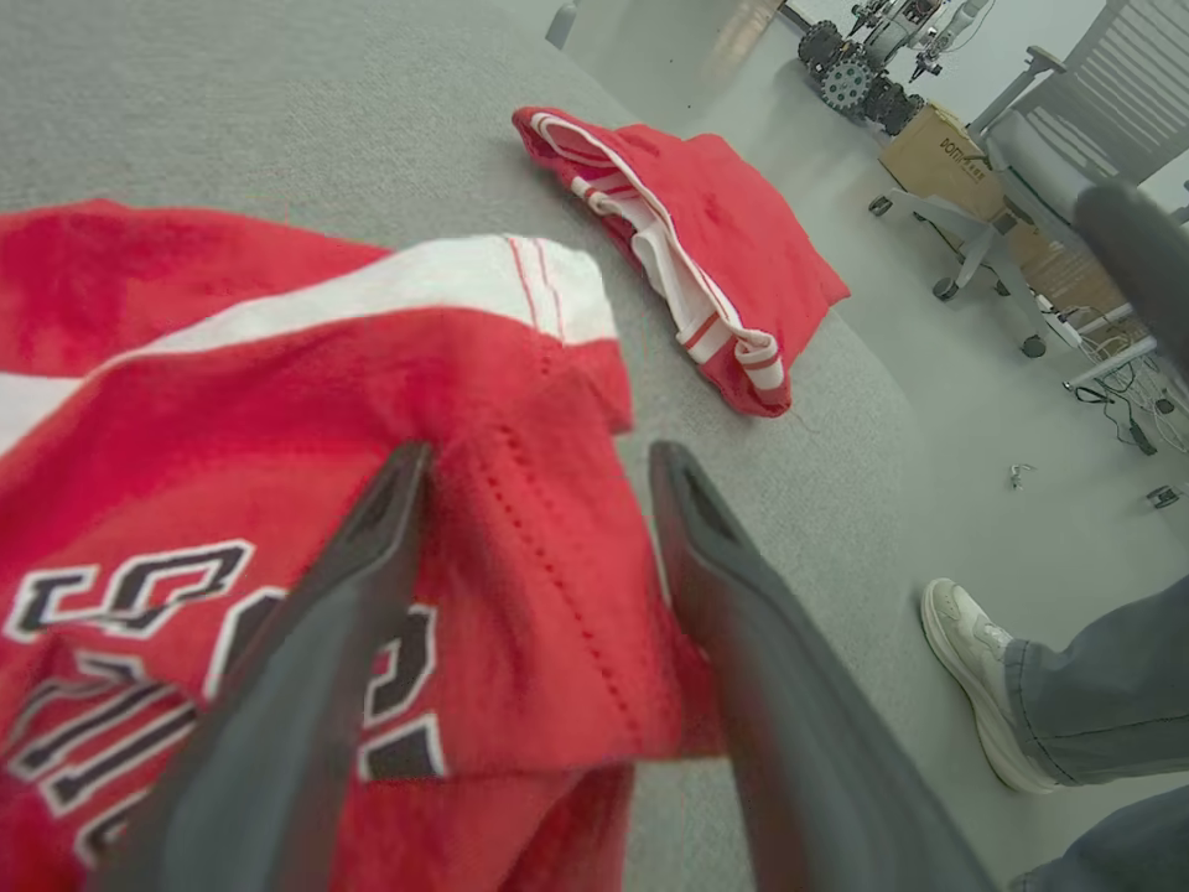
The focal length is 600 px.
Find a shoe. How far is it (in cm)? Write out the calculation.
Position in the image: (965, 639)
Edges: (939, 579), (1047, 792)
Apparent span = √((1047 - 939)² + (792 - 579)²) = 239 px
Actual span ≈ 28.7 cm
Distance = focal length · actual span / apparent span = 600 · 28.7 / 239 = 72.1 cm
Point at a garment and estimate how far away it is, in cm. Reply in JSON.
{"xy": [696, 214], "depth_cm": 29.1}
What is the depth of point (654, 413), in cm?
24.1
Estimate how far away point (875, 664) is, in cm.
24.2
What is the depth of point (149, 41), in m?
0.225
